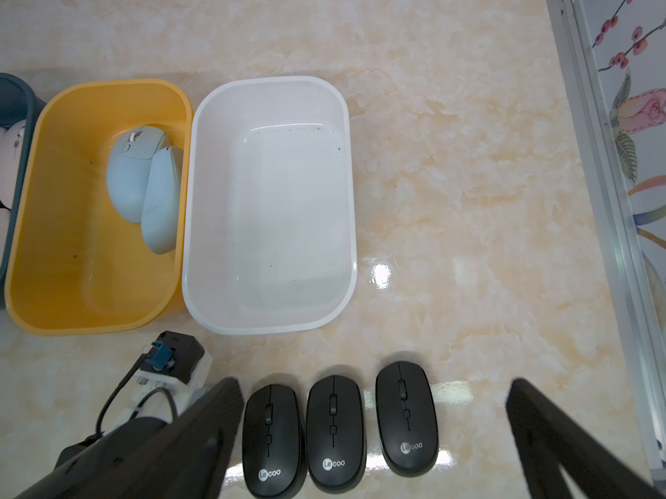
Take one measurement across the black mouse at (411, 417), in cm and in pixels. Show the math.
Real span ≈ 5.6 cm
Edge pixels: (378, 422), (435, 414)
Span in pixels = √((435 - 378)² + (422 - 414)²) = 58 px
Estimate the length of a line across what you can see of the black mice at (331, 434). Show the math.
Real span ≈ 5.6 cm
Edge pixels: (306, 435), (364, 433)
Span in pixels = √((364 - 306)² + (435 - 433)²) = 58 px
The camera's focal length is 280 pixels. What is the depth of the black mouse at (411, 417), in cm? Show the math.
Depth = focal length · real span / span in pixels = 280 · 5.6 / 58 = 27.0 cm
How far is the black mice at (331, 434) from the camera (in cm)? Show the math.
Depth = focal length · real span / span in pixels = 280 · 5.6 / 58 = 27.0 cm
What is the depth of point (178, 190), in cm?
29.0
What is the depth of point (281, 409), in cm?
27.7
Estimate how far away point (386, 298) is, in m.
0.319
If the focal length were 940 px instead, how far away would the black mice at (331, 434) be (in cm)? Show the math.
Depth = focal length · real span / span in pixels = 940 · 5.6 / 58 = 90.8 cm
